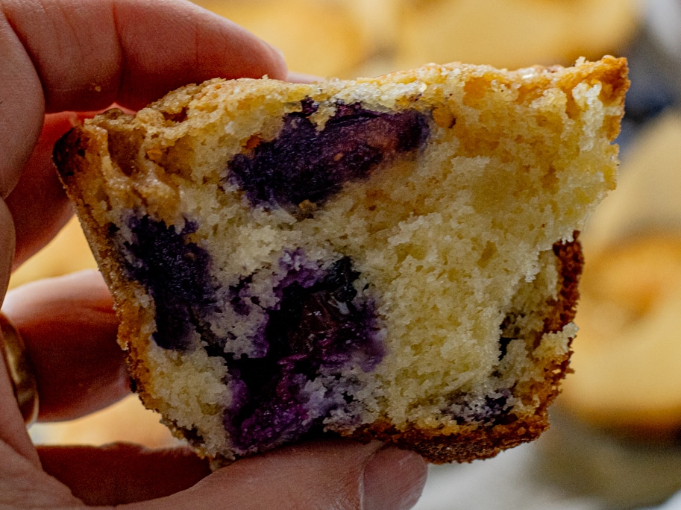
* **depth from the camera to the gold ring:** 18.2 centimetres
